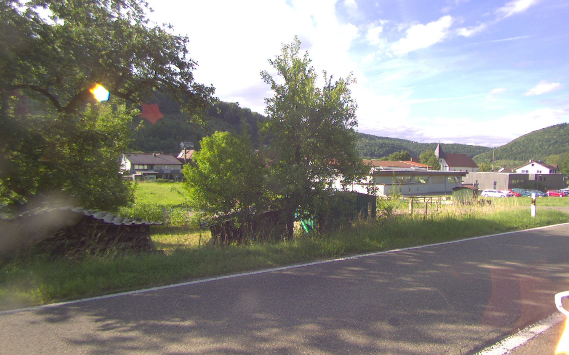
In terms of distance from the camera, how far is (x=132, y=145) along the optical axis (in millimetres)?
10578

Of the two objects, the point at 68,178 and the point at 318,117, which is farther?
the point at 318,117

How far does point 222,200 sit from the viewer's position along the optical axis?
7.64 metres

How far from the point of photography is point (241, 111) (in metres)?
8.03

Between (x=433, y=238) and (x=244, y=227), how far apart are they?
192 inches

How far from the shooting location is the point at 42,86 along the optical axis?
750cm

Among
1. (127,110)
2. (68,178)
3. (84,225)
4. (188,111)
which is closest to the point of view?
(68,178)

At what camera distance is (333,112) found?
745 centimetres

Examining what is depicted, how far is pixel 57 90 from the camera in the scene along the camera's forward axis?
7769 millimetres

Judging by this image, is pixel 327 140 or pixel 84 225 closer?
pixel 84 225

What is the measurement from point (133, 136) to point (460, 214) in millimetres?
12029

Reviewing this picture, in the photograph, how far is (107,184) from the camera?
26.2ft

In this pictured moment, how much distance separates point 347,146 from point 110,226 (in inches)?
250

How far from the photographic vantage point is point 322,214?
8969 mm

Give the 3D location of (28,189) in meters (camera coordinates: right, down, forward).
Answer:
(-7.15, 0.26, 8.08)

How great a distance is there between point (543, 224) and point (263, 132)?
1028 centimetres

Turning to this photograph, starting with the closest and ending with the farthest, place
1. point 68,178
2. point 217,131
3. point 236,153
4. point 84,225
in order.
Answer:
point 68,178 → point 84,225 → point 236,153 → point 217,131

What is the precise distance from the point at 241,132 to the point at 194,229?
7.75 metres

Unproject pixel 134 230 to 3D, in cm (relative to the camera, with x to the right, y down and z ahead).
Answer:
(-351, 112, 675)

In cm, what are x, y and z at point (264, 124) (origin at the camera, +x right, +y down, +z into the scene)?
(-61, -148, 820)

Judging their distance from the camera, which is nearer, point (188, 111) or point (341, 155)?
point (188, 111)

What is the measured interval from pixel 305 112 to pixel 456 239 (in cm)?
487

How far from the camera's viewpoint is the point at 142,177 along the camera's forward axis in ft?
231
